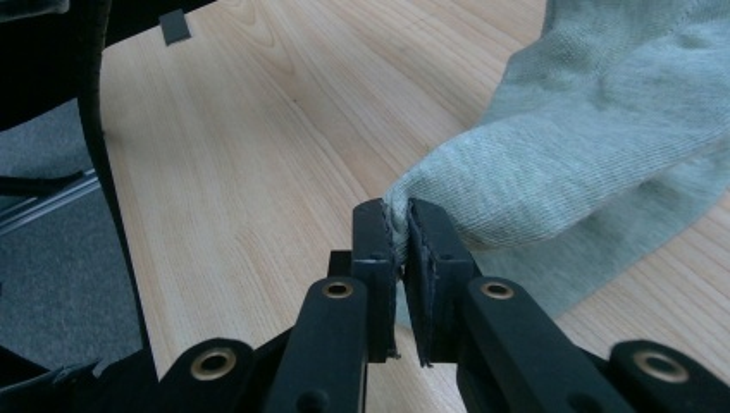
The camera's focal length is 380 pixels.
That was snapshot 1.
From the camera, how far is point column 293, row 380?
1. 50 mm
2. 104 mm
1
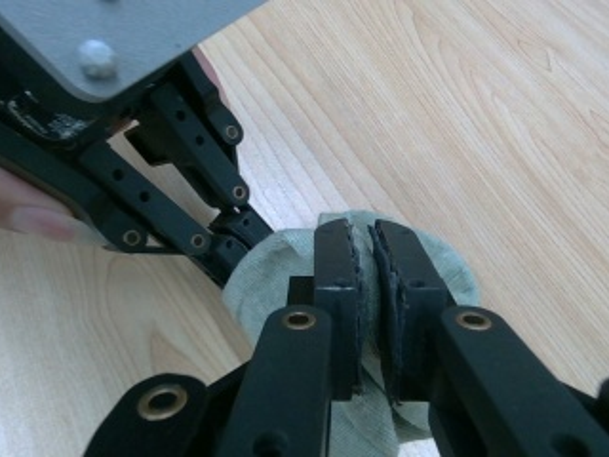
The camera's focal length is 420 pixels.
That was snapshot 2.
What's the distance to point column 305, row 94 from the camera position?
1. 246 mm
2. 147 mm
1
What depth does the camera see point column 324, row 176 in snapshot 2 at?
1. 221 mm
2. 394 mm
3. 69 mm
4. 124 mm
1
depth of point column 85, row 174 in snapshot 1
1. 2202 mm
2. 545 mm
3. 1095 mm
3
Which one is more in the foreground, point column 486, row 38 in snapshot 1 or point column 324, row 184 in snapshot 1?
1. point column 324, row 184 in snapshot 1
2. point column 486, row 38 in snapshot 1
1
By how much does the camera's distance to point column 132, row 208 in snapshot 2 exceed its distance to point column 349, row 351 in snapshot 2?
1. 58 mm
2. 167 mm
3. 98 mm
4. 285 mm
1
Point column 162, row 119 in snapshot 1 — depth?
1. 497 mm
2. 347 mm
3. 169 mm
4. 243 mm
4
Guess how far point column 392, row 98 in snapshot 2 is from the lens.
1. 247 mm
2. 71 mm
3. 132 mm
1
